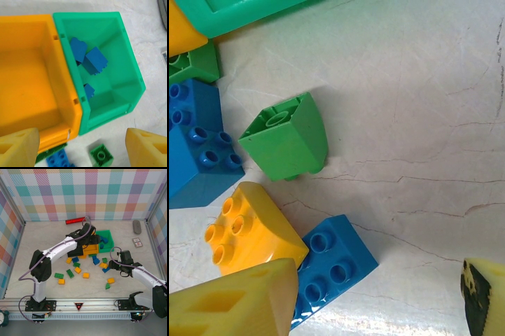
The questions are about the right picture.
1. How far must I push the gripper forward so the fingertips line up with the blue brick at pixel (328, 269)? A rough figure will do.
1 inch
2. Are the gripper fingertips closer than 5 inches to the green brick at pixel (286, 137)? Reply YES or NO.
YES
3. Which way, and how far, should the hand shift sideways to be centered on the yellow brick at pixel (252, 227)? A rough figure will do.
left 2 inches
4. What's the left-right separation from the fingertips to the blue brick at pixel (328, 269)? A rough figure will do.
left 1 inch
